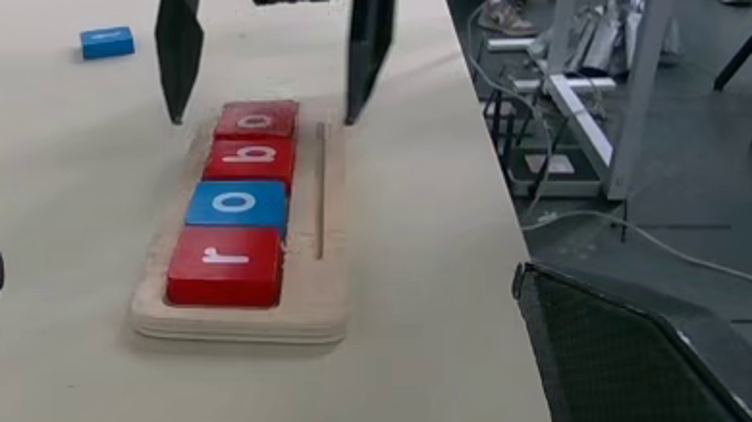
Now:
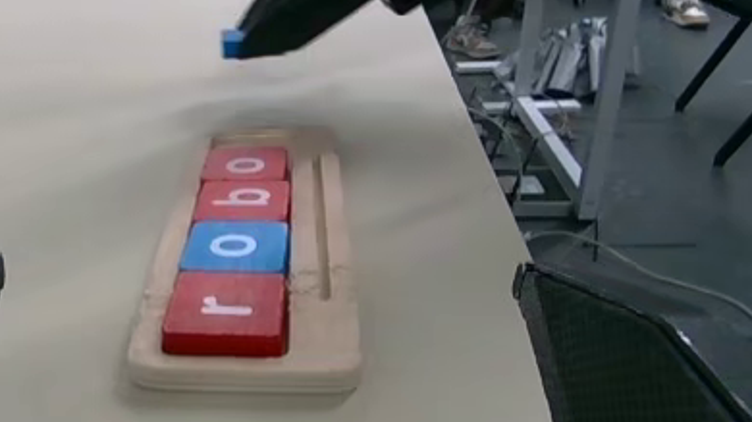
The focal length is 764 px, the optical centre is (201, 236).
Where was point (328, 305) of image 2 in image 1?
[321, 264]
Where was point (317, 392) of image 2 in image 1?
[307, 340]
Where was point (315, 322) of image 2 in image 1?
[307, 278]
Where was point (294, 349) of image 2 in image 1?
[286, 302]
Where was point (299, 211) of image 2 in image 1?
[300, 175]
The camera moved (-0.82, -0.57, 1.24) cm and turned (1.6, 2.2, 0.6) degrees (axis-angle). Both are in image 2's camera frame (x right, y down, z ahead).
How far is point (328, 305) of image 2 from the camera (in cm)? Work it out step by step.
Same point in image 1: (321, 264)
Lens distortion: small
Corrected for the turn = (321, 264) rotated by (-1.6, -2.2, -0.6) degrees = (292, 284)
Shift in x = 292 - 328 = -36 px
Pixels from centre = 292 - 201 = 91 px
Depth = (focal length * move right - pixels from centre * move ahead) / shift = (764 * (-0.82) - 91 * 1.24) / (-36) = (-626.48 - 112.84) / (-36) = -739.32 / (-36) = 20.5 cm
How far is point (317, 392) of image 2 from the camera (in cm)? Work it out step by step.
Same point in image 1: (307, 340)
Lens distortion: small
Corrected for the turn = (307, 340) rotated by (-1.6, -2.2, -0.6) degrees = (279, 360)
Shift in x = 279 - 317 = -38 px
Pixels from centre = 279 - 201 = 78 px
Depth = (focal length * move right - pixels from centre * move ahead) / shift = (764 * (-0.82) - 78 * 1.24) / (-38) = (-626.48 - 96.72) / (-38) = -723.2 / (-38) = 19.0 cm
